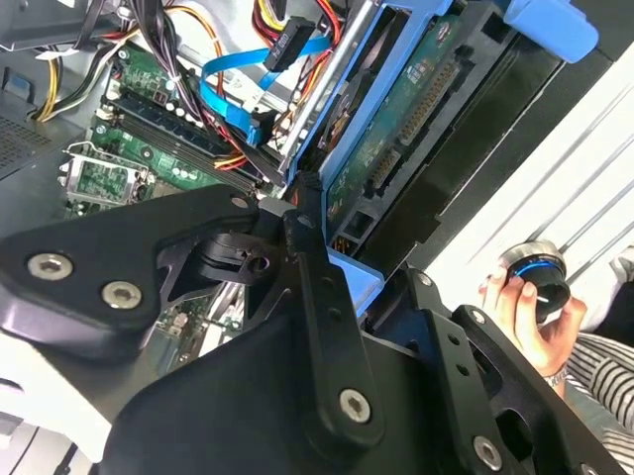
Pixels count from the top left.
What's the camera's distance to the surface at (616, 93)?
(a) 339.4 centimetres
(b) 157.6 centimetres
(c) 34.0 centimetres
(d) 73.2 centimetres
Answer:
c
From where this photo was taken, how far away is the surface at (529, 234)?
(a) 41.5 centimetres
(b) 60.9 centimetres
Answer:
a
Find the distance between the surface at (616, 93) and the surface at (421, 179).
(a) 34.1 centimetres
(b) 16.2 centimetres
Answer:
a
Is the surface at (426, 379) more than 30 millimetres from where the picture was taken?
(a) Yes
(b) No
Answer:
a
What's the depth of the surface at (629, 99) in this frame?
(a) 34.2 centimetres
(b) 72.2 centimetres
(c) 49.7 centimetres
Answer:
a
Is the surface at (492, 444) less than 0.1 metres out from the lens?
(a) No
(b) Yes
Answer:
b
